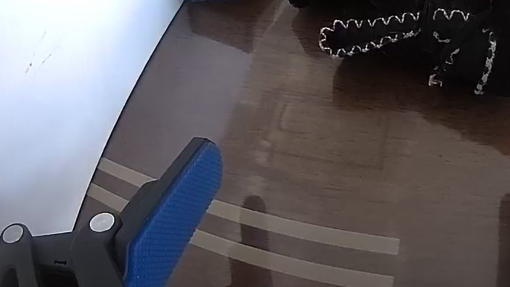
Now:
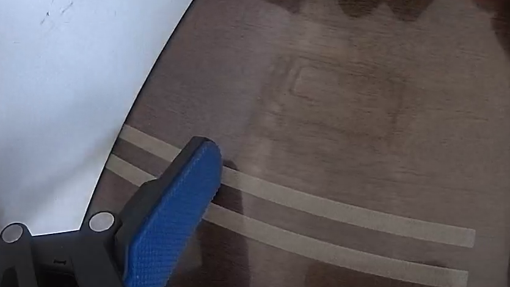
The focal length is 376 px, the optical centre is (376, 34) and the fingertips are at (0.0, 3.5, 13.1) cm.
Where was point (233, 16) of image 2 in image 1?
[193, 58]
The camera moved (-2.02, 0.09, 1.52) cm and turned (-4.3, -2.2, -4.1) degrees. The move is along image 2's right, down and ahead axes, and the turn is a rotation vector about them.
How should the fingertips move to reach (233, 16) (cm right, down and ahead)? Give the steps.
In image 1: (193, 58)
Lens distortion: too large to triangulate
Depth by eye: about 14.5 cm
Right of the camera: about -5.8 cm
Down from the camera: about -0.7 cm
From the fingertips = (right, down, depth) - fingertips = (-5.8, -0.7, 14.5) - (0.0, 3.5, 13.1) = (-5.8, -4.2, 1.4) cm
Between the fingers? no
